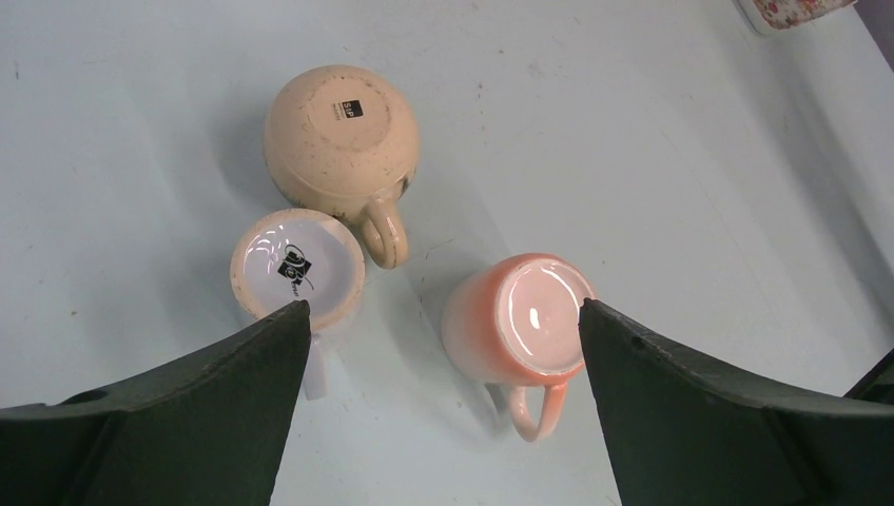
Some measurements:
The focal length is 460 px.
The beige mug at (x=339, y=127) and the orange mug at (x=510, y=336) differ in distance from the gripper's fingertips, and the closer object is the orange mug.
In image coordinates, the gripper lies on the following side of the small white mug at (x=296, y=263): right.
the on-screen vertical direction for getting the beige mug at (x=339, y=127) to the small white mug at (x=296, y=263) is down
